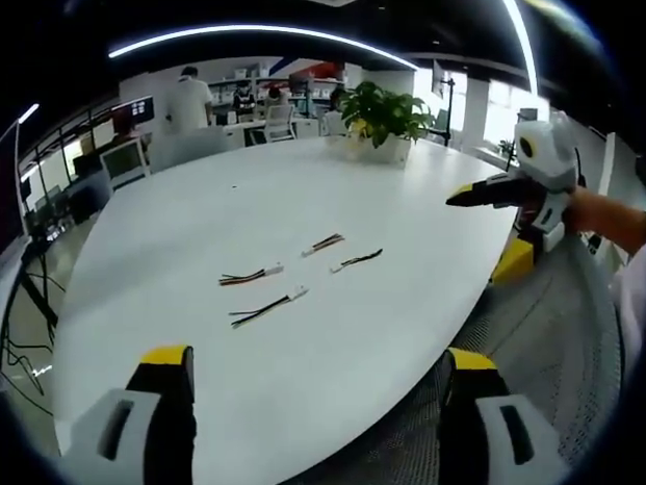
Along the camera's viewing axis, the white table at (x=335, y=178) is 619 mm out.
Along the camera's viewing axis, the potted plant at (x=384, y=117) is 667 mm out.
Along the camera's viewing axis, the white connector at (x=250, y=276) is 289 mm out.
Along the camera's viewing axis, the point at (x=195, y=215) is 439 mm out.
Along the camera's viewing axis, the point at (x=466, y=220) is 441 mm out.
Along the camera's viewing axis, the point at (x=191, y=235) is 374 mm out.
